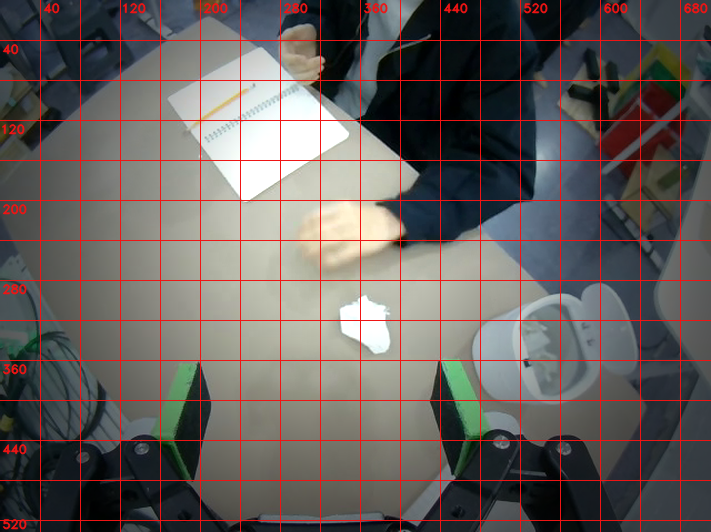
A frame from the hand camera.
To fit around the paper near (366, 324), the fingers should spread 6.8 centimeters.
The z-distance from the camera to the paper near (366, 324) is 56.9 centimeters.
